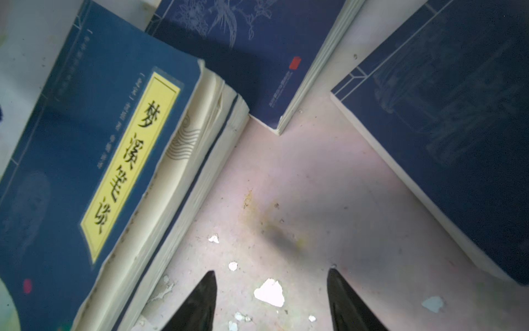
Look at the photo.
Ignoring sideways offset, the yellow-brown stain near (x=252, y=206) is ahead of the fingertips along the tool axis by 47 mm.
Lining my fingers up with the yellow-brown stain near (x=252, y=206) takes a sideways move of 10 mm left.
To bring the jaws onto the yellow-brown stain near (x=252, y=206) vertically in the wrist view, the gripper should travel 4 mm up.
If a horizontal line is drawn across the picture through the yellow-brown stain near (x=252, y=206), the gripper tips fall below it.
